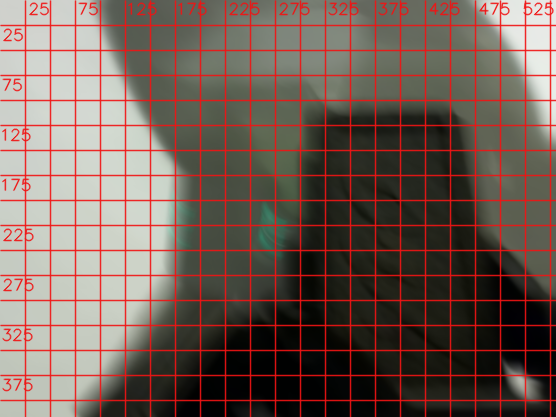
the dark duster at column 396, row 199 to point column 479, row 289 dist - 3.5 centimetres.
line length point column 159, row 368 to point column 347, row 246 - 7.0 centimetres.
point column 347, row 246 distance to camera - 15.4 centimetres.
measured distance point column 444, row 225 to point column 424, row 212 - 0.7 centimetres.
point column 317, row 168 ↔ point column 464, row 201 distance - 4.5 centimetres.
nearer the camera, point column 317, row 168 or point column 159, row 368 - Point column 159, row 368.
